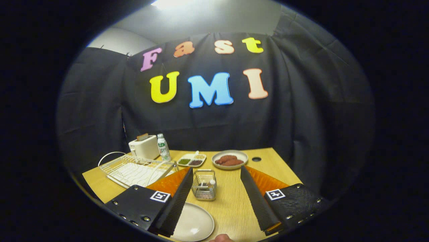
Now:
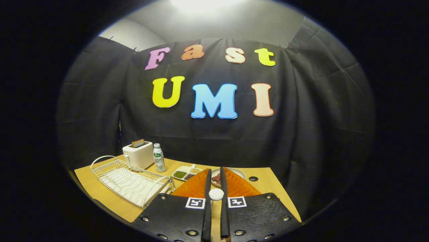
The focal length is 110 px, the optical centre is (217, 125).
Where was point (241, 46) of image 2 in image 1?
[229, 38]
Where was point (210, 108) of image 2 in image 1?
[206, 96]
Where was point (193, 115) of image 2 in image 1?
[191, 105]
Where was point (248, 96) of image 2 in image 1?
[241, 82]
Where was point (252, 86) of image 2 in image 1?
[244, 72]
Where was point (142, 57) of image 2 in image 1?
[136, 60]
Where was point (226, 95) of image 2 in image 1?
[220, 83]
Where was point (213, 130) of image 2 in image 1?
[212, 117]
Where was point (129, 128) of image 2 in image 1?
[133, 127]
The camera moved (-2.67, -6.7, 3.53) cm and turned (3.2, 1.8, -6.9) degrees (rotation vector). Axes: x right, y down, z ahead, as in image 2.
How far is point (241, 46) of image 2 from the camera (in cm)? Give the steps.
In image 1: (229, 38)
Lens distortion: too large to triangulate
Estimated depth ≈ 70.8 cm
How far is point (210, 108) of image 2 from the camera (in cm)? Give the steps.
In image 1: (206, 96)
Lens distortion: too large to triangulate
Estimated depth ≈ 75.7 cm
